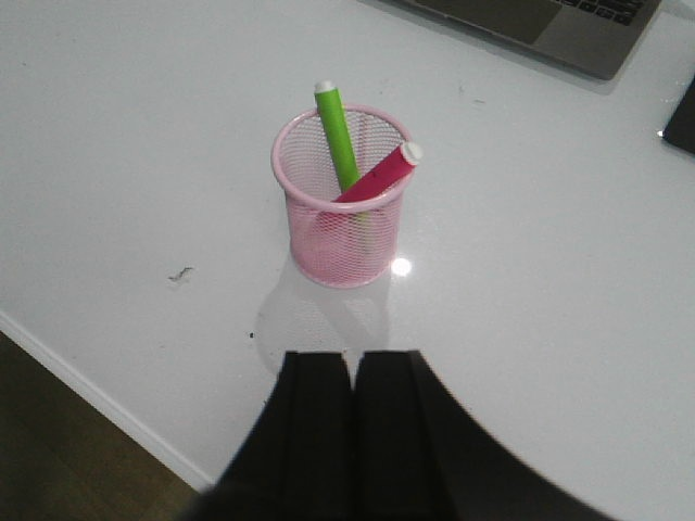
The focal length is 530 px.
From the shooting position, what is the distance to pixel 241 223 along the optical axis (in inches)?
16.77

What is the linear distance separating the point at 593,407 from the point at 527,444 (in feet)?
0.169

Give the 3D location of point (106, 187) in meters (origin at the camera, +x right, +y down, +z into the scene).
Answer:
(-0.197, -0.050, 0.447)

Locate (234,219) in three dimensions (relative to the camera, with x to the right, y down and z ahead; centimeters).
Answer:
(-8.8, -2.2, 42.7)

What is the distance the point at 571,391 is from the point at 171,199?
1.085 ft

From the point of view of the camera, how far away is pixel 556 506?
2.81 inches

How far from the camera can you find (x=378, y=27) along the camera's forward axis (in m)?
0.572

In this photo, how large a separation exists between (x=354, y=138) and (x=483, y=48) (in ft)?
0.847

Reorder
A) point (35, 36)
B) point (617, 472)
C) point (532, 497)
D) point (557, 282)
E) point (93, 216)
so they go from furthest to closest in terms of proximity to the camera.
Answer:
point (35, 36), point (93, 216), point (557, 282), point (617, 472), point (532, 497)

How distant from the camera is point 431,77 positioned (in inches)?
20.68

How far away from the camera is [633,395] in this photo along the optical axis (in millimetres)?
346

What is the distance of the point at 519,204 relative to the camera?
43.5 cm

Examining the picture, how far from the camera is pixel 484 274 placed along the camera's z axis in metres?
0.398

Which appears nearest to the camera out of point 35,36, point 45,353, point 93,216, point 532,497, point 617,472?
point 532,497

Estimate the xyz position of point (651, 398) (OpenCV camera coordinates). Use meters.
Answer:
(0.196, 0.097, 0.345)

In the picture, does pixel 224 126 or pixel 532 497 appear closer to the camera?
pixel 532 497

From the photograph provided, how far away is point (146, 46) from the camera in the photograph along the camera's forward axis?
554 millimetres

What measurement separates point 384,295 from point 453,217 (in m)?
0.092

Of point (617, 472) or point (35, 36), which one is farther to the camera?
point (35, 36)

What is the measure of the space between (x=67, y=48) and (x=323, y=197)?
342mm

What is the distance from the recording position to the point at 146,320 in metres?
0.378

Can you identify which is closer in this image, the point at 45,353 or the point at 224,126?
the point at 45,353

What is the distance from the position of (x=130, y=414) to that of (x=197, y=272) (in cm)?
10.7
